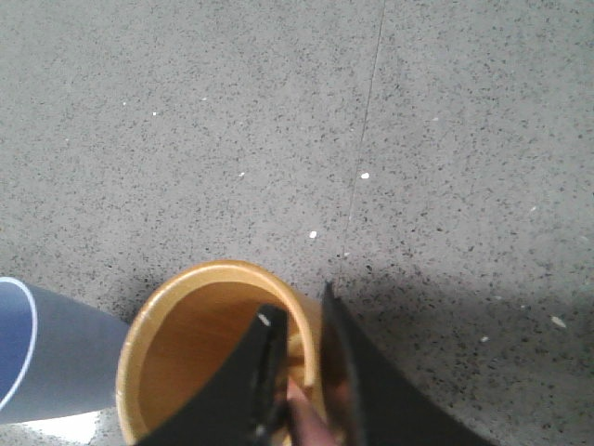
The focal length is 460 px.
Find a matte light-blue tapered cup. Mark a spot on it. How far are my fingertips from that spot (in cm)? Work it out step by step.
Where the fingertips would meet: pixel (305, 337), depth ≈ 11.7 cm
Matte light-blue tapered cup: pixel (60, 344), depth ≈ 25.0 cm
Forward = object depth − fingertip depth = 25.0 − 11.7 = 13.3 cm
Right of the fingertips ≈ -12.9 cm
Down from the fingertips ≈ 3.9 cm
Straight-line distance = √(forward² + right² + down²) = √(13.3² + (-12.9)² + 3.9²) = 18.9 cm
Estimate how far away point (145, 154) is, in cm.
41.9
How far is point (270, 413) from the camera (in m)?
0.076
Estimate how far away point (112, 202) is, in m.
0.411
